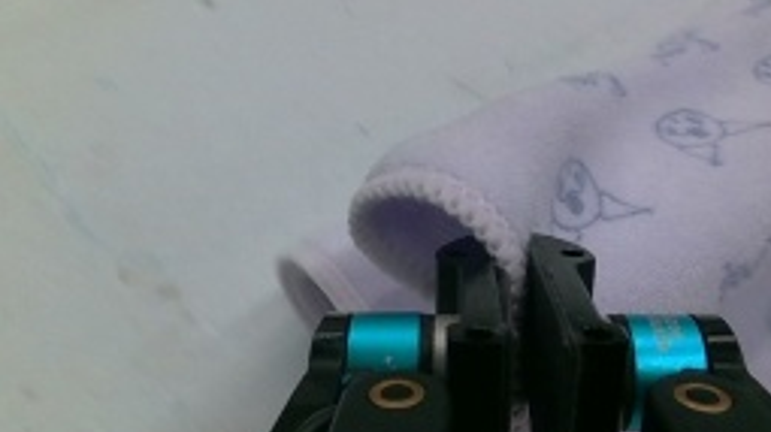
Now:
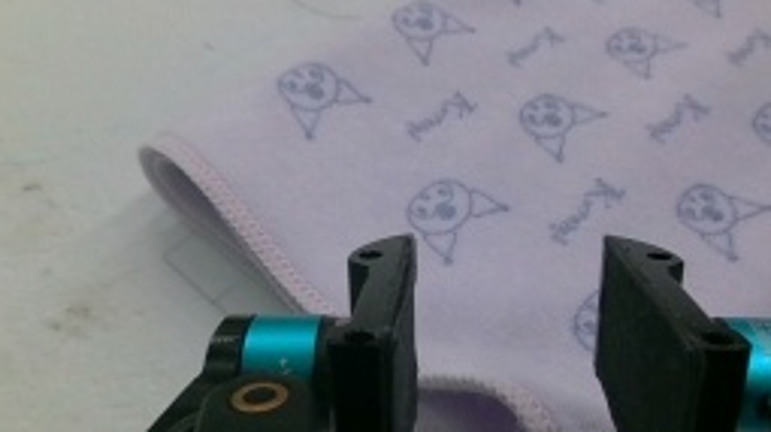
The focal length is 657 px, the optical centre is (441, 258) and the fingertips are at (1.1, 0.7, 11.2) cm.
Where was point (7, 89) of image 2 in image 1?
[146, 164]
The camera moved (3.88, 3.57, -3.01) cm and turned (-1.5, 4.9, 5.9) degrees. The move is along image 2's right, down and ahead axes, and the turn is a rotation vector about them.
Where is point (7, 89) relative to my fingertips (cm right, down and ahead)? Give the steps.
Same point in image 1: (146, 164)
Lens distortion: small
Corrected for the turn = (146, 164) rotated by (1.5, -4.9, -5.9) degrees = (65, 177)
Shift in y = 177 - 89 = 88 px
Pixels from centre = 177 - 258 = -81 px
Depth = (focal length * move down - pixels from centre * move ahead) / shift = (657 * 3.57 - (-81) * (-3.01)) / 88 = (2345.49 - 243.81) / 88 = 2101.68 / 88 = 23.9 cm
Right of the camera ≈ -15.9 cm
Down from the camera ≈ -6.3 cm
Offset = (right, down, depth) - fingertips = (-15.9, -6.3, 23.9) - (1.1, 0.7, 11.2) = (-17.0, -7.0, 12.7) cm
Would closing now pinch that exact spot? no
